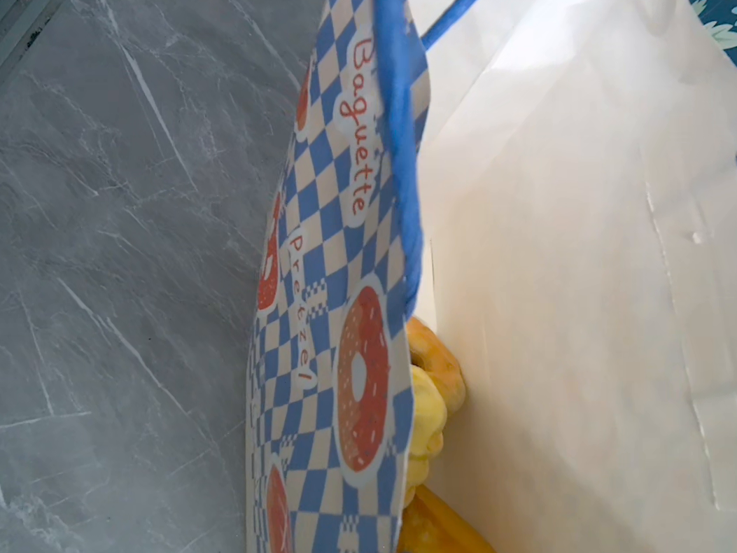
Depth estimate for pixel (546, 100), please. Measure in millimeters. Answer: 247 millimeters
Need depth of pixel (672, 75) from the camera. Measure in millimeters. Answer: 178 millimeters
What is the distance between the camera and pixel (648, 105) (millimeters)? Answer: 189 millimeters
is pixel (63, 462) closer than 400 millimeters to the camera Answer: yes
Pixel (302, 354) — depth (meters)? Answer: 0.135 meters
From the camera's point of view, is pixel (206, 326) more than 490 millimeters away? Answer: no
